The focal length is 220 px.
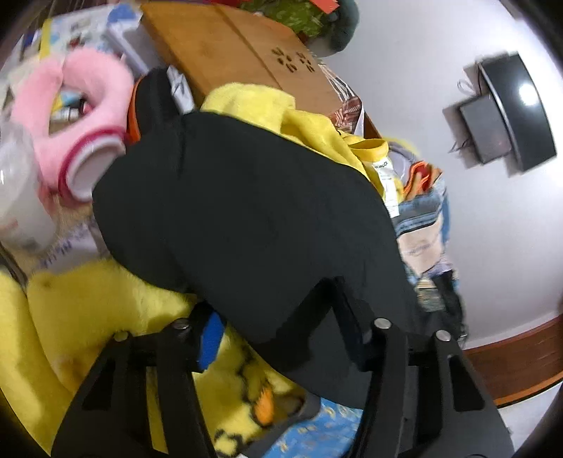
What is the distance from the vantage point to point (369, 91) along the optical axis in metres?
1.06

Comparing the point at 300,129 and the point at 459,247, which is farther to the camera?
the point at 459,247

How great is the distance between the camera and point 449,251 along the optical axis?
1.24 m

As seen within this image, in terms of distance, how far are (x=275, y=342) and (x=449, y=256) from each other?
172.1 cm

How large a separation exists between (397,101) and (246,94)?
1275mm

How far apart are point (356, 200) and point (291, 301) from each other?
0.09 meters

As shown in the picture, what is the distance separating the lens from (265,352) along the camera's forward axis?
0.09 meters

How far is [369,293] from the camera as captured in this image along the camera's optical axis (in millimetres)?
135

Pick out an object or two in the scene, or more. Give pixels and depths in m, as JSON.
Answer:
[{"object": "black sleeve", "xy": [246, 218], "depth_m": 0.104}]

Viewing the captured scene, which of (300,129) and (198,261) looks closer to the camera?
(198,261)

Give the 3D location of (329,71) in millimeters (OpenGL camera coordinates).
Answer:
(180, 586, -651)

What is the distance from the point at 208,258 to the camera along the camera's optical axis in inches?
3.52

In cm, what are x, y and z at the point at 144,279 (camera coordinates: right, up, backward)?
(-5.7, -2.2, -7.5)

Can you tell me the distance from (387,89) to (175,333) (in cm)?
143.8

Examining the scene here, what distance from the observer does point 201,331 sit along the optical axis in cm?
7.0

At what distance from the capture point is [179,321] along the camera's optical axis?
0.07 meters

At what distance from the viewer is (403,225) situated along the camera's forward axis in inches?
17.85

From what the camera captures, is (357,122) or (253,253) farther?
(357,122)
